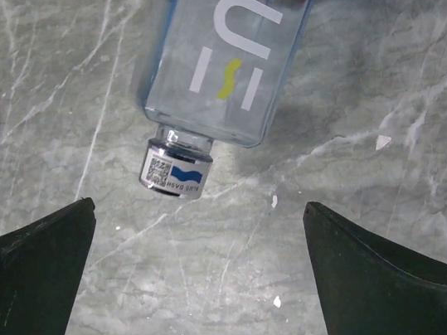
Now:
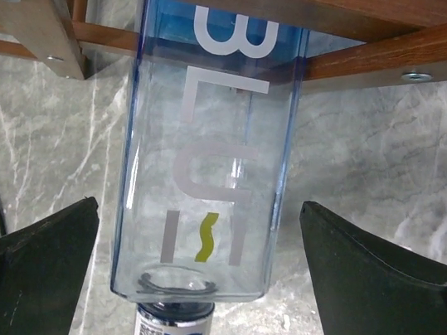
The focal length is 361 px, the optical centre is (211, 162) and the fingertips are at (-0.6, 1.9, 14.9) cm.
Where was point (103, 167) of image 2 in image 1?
[112, 59]
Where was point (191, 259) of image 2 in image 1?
[213, 95]
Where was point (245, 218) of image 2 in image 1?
[261, 70]
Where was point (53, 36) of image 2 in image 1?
out of view
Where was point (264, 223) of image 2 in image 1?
[276, 79]
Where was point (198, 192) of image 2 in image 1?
[228, 39]
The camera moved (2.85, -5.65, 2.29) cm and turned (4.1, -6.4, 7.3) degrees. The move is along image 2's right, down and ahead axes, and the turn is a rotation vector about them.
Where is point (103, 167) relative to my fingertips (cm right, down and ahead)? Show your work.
Same point in image 1: (112, 59)
Lens distortion: small
Corrected for the turn = (112, 59) rotated by (-4.1, 6.4, -7.3) degrees = (145, 99)
Parallax in y = 99 - 167 = -68 px
Pixels from centre = 99 - 162 = -63 px
Depth = (focal length * move down - pixels from centre * move ahead) / parallax = (361 * (-5.65) - (-63) * 2.29) / (-68) = (-2039.65 - (-144.27)) / (-68) = -1895.38 / (-68) = 27.9 cm
Right of the camera = (x - centre x) * depth / focal length = (103 - 211) * 27.9 / 361 = -8.3 cm
Down from the camera = (y - centre y) * depth / focal length = (167 - 162) * 27.9 / 361 = 0.4 cm
Offset = (right, down, depth) - fingertips = (-8.3, 0.4, 27.9) - (-0.6, 1.9, 14.9) = (-7.7, -1.5, 13.0) cm
Would the fingertips close on that exact spot? no
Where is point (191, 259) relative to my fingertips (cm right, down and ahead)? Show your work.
Same point in image 1: (213, 95)
Lens distortion: small
Corrected for the turn = (213, 95) rotated by (-4.1, 6.4, -7.3) degrees = (246, 119)
Parallax in y = 119 - 259 = -140 px
Pixels from centre = 119 - 162 = -43 px
Depth = (focal length * move down - pixels from centre * move ahead) / parallax = (361 * (-5.65) - (-43) * 2.29) / (-140) = (-2039.65 - (-98.47)) / (-140) = -1941.18 / (-140) = 13.9 cm
Right of the camera = (x - centre x) * depth / focal length = (191 - 211) * 13.9 / 361 = -0.8 cm
Down from the camera = (y - centre y) * depth / focal length = (259 - 162) * 13.9 / 361 = 3.7 cm
Offset = (right, down, depth) - fingertips = (-0.8, 3.7, 13.9) - (-0.6, 1.9, 14.9) = (-0.2, 1.8, -1.0) cm
Would the fingertips close on that exact spot? yes
